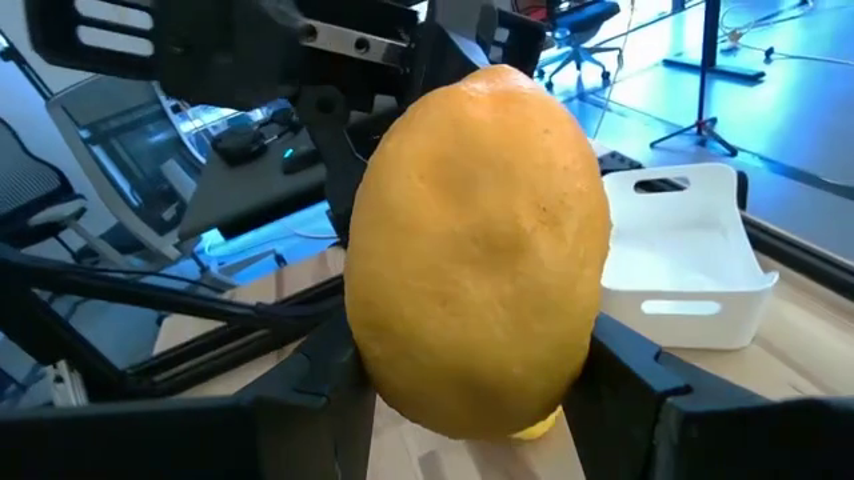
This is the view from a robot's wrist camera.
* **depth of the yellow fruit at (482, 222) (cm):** 7
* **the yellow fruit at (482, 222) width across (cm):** 5
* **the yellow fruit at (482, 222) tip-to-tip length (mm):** 72
